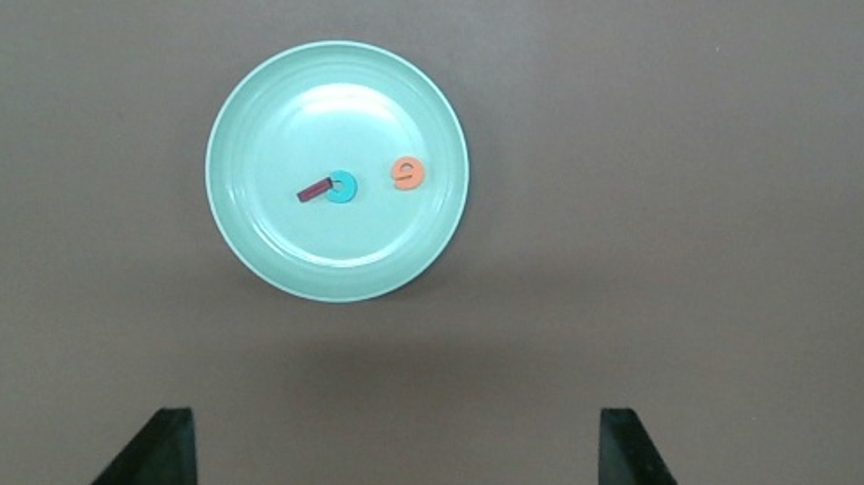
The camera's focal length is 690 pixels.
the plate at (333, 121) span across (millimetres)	197
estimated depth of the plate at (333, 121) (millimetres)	538
